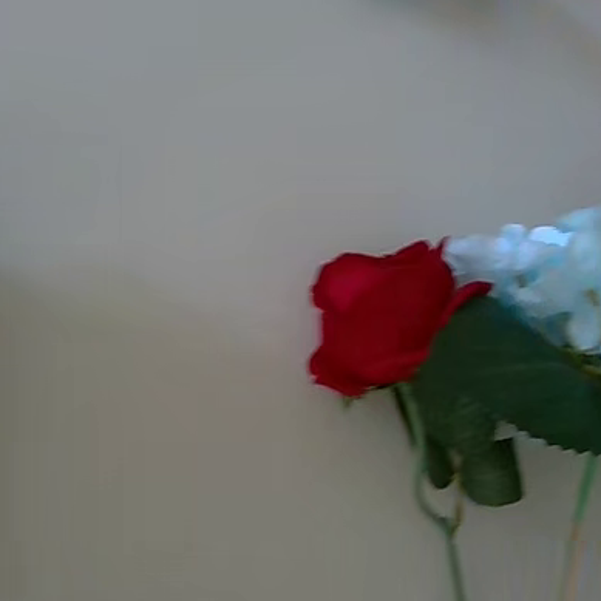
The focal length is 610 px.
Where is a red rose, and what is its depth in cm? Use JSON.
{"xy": [370, 320], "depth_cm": 27.1}
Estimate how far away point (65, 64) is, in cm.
30.2
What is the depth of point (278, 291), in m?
0.319
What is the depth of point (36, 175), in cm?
29.8
